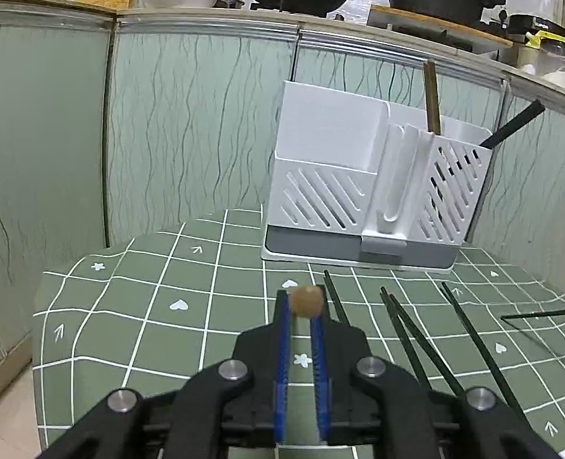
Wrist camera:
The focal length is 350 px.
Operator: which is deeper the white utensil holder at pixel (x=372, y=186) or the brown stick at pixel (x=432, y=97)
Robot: white utensil holder
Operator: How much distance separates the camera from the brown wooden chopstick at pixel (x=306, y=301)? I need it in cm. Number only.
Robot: 13.2
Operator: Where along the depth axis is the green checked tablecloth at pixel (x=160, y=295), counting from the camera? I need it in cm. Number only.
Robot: 29.1
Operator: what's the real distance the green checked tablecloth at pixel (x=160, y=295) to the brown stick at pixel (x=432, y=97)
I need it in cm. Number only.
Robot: 31.1
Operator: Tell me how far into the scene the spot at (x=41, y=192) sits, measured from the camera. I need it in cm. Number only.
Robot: 61.3
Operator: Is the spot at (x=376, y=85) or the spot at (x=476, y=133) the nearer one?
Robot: spot at (x=476, y=133)
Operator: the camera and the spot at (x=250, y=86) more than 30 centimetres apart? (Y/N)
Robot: Y
